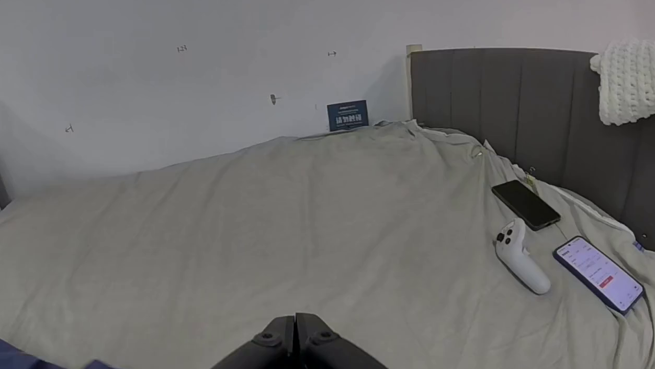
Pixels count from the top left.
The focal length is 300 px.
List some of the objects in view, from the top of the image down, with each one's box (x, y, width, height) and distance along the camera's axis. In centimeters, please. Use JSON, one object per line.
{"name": "dark blue box", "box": [327, 100, 42, 31], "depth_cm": 126.3}
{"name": "black smartphone", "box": [491, 180, 70, 51], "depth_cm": 43.2}
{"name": "white game controller", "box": [494, 218, 56, 77], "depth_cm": 36.8}

